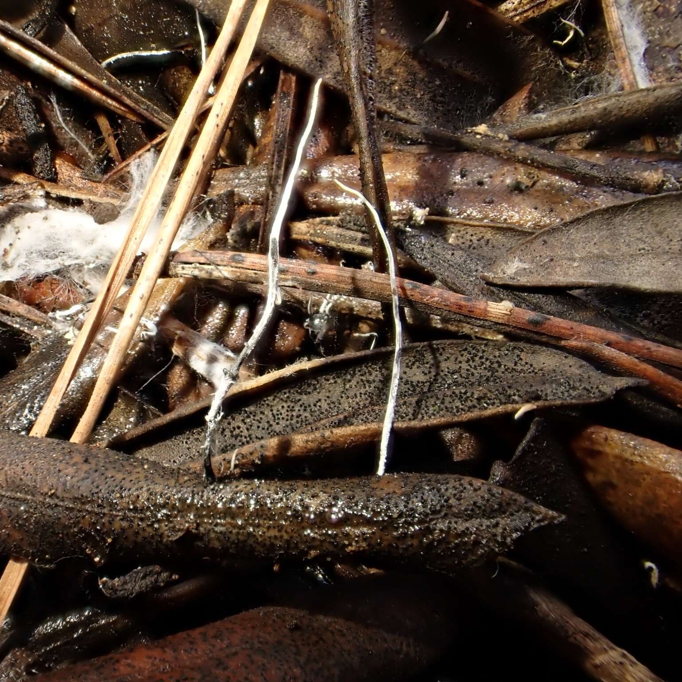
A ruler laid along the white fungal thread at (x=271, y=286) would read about 3.3 centimetres.
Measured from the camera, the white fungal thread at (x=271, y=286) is 4.9 centimetres away.
